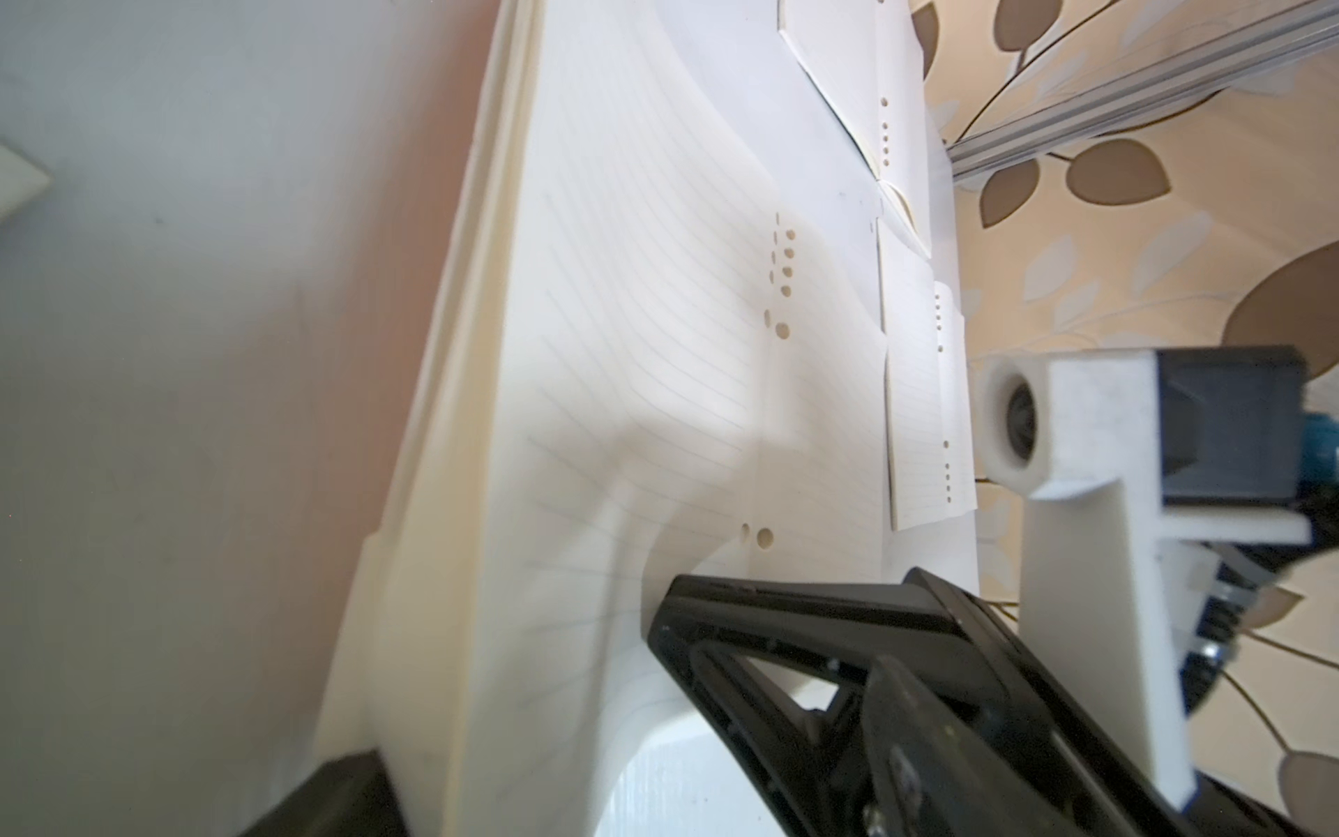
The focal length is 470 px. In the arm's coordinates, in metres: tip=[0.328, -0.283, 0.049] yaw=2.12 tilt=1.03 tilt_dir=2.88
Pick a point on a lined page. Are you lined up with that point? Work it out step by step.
Lined page: at (621, 303)
Going straight down, the gripper lands at: (583, 654)
Error right in the image ≈ 0.001 m
Error up in the image ≈ 0.080 m
Image right, in the arm's axes = (cos(yaw), sin(yaw)) = (cos(2.12), sin(2.12)) = (-0.522, 0.853)
Image up, in the arm's axes = (-sin(yaw), cos(yaw)) = (-0.853, -0.522)
Move = error right × image right + error up × image up = 0.001 × (-0.522, 0.853) + 0.080 × (-0.853, -0.522) = (-0.069, -0.041) m
New position = tip + move = (0.328, -0.283) + (-0.069, -0.041) = (0.259, -0.324) m
Length of the move = √((-0.069)² + (-0.041)²) = 0.080 m
Lined up (within 0.02 m)? 0.080 ≥ 0.02, so no
